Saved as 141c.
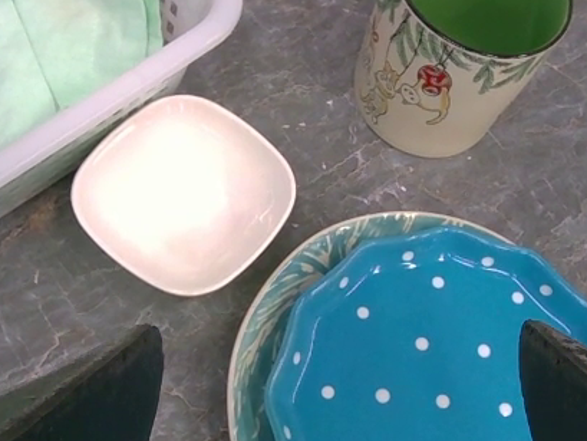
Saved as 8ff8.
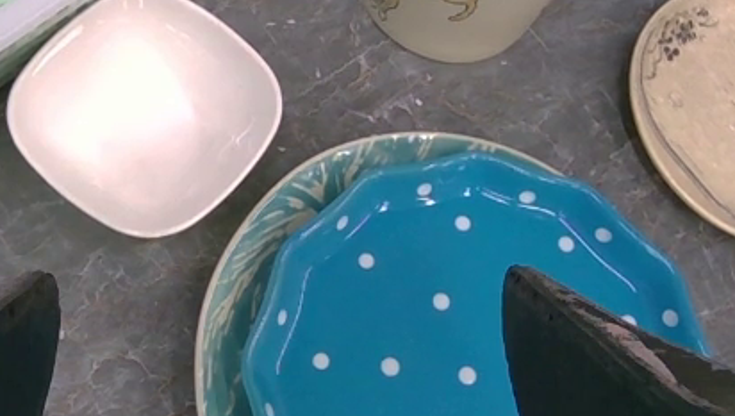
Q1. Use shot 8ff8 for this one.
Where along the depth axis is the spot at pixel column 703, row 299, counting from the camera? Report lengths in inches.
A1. 15.9

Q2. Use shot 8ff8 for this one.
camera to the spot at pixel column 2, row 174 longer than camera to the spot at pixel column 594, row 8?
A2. No.

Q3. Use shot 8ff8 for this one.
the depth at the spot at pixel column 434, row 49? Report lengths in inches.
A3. 15.7

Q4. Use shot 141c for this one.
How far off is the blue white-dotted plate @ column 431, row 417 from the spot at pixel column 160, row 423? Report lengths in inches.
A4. 5.7

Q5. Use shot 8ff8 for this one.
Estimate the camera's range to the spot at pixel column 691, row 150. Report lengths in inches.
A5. 16.6

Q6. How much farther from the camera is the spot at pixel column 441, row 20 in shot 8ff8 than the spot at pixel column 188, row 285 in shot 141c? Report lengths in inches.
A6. 2.1

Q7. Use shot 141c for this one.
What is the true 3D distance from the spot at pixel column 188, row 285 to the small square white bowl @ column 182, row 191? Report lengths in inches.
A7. 2.5

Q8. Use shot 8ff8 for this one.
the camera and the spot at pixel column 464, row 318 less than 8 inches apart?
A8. No.

